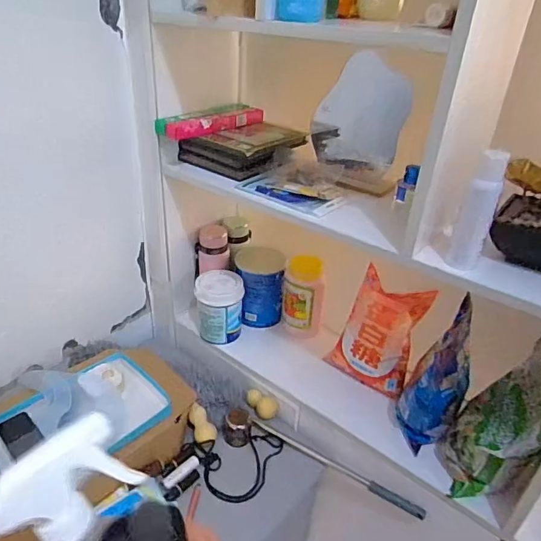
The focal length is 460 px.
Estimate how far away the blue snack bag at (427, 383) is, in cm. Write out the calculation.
Edge pixels: (471, 299), (399, 427)
Real size ~ 27.7 cm
Size in the image = sqrt((471 - 399)**2 + (427 - 299)**2) = 147 px
Depth = focal length * real size / size in the image = 460 * 27.7 / 147 = 86.7 cm
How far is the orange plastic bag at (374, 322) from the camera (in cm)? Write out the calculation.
Edge pixels: (437, 290), (387, 397)
Real size ~ 24.8 cm
Size in the image = sqrt((437 - 387)**2 + (397 - 290)**2) = 118 px
Depth = focal length * real size / size in the image = 460 * 24.8 / 118 = 96.7 cm
